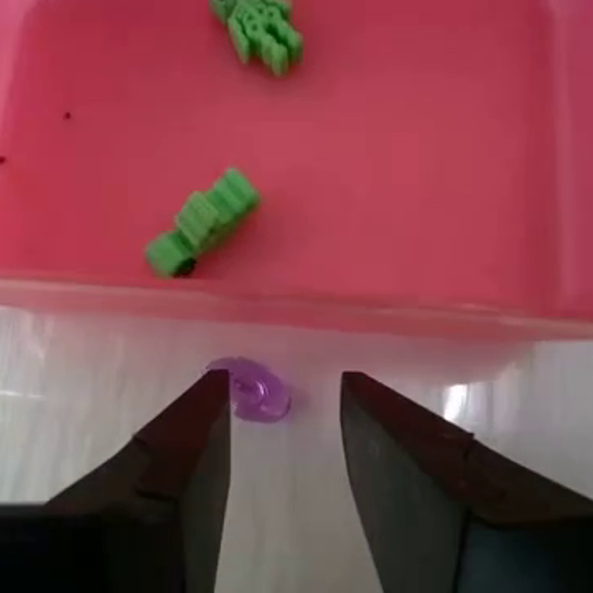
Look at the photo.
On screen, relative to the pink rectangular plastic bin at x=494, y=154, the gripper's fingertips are lower.
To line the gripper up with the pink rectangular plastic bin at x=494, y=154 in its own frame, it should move 61 millimeters right and 44 millimeters up.
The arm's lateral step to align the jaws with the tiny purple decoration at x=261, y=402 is 4 millimeters left.
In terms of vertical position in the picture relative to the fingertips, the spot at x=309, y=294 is further up.
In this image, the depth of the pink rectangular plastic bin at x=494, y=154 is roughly 147 millimeters.
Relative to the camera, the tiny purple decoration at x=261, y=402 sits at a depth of 139 millimeters.
